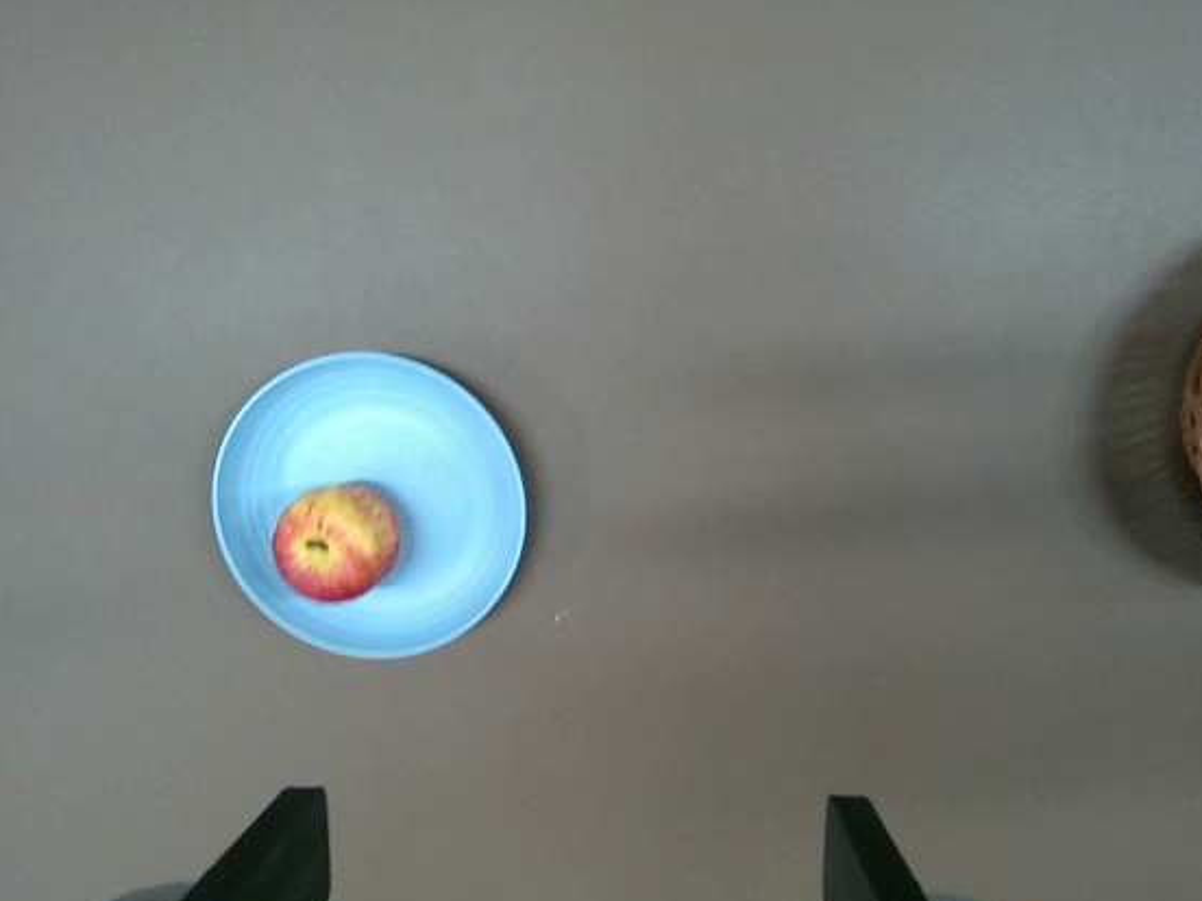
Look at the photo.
1. Would you mind estimating how wide the apple at 336,538 is?
7.5 cm.
2. distance from the plate at 419,442 to the apple at 336,538?
8.7 cm.
